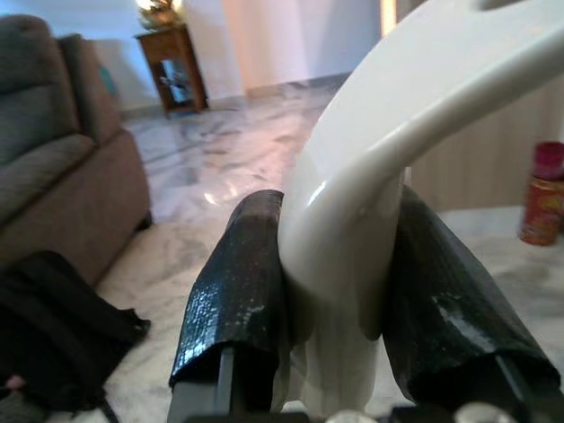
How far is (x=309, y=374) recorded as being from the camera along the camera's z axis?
85mm

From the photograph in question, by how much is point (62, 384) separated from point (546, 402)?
1149 millimetres

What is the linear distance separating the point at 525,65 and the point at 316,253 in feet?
0.143

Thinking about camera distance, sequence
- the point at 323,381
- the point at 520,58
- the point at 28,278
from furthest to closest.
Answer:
the point at 28,278, the point at 323,381, the point at 520,58

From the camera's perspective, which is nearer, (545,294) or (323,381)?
(323,381)

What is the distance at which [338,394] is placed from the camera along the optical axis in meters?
0.090

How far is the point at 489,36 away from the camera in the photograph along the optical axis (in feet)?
0.200

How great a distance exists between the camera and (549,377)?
0.071m

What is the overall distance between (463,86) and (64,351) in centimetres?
114.0

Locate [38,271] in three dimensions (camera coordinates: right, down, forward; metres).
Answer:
(-0.647, 0.159, 0.970)

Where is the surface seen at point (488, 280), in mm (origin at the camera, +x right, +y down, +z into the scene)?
(36, 12, 64)

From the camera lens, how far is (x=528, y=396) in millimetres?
67

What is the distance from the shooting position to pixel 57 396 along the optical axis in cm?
94.5

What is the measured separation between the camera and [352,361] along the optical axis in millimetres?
80

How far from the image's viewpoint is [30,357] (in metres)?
0.920

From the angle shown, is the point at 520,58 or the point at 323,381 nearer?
the point at 520,58

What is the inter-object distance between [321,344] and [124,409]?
3.621ft
